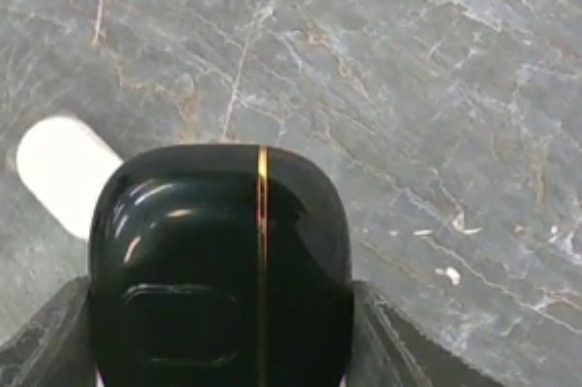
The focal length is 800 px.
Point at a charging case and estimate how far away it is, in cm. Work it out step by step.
Pixel: (200, 265)
Endpoints: (88, 293), (353, 293)
Apparent size = 353 - 88 = 265 px
Real size ~ 4.4 cm
Distance from the camera = focal length * real size / apparent size = 800 * 4.4 / 265 = 13.3 cm
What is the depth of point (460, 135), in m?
0.38
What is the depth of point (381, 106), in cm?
38.6
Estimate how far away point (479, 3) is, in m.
0.40
